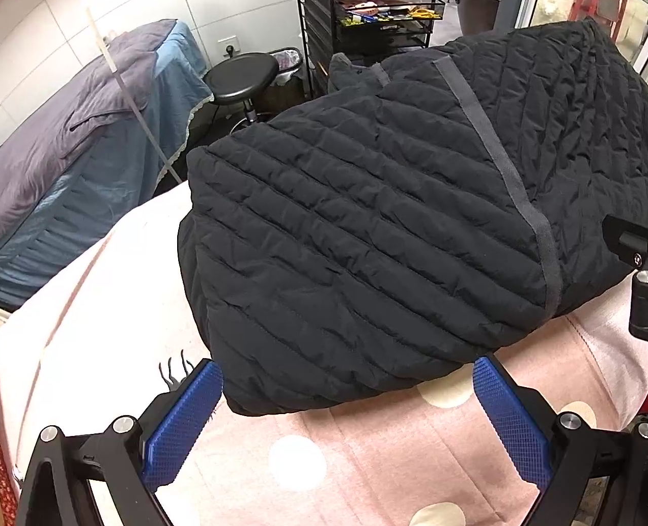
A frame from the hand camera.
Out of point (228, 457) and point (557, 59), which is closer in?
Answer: point (557, 59)
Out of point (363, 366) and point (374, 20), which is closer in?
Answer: point (363, 366)
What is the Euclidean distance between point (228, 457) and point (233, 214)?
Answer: 26.8 cm
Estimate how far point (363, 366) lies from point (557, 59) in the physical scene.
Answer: 29.1 cm
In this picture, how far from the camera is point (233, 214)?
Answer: 22.7 cm
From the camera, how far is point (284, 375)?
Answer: 19.9 cm
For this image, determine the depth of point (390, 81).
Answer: 22.3 cm
